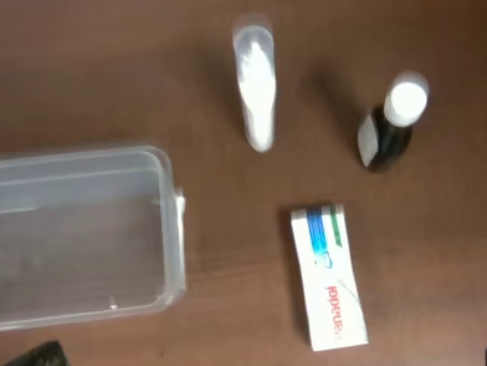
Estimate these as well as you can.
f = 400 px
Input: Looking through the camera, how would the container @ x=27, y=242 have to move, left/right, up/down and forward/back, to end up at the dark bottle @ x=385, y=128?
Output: Right by 34.6 cm, up by 10.2 cm and back by 5.9 cm.
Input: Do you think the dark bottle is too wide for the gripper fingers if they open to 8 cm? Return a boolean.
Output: False
